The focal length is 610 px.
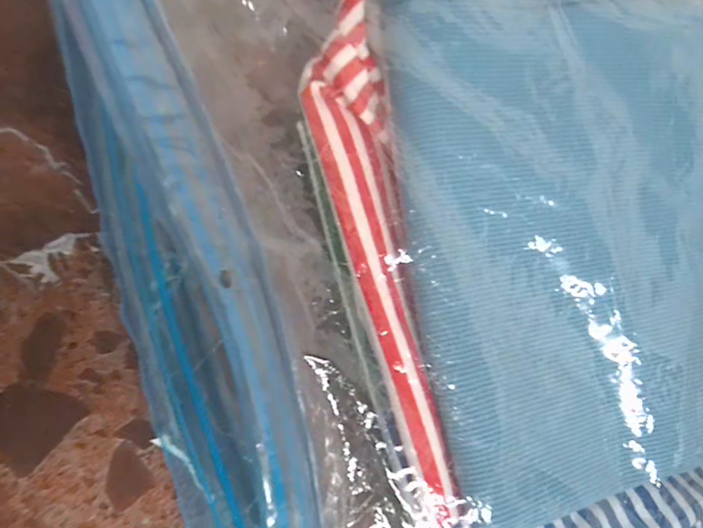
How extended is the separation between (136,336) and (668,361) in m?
0.189

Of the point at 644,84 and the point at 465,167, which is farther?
the point at 644,84

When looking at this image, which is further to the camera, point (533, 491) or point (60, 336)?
point (533, 491)

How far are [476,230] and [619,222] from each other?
0.197ft

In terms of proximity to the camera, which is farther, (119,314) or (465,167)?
(465,167)

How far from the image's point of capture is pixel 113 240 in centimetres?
18.1

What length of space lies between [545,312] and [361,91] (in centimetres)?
9.0

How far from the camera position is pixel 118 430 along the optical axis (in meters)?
0.172

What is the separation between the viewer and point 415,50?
203 mm

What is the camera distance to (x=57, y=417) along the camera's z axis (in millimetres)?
163

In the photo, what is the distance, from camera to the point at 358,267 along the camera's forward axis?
0.637ft

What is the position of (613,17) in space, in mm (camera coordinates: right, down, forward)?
(87, -78, 240)

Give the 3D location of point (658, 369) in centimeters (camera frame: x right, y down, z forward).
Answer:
(10.6, 3.7, 23.9)

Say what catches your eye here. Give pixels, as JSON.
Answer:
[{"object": "bag", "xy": [221, 88]}]

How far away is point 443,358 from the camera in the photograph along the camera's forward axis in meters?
0.196

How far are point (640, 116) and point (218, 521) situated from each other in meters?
0.194

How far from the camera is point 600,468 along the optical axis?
22.4 centimetres

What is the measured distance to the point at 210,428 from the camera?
0.541 feet
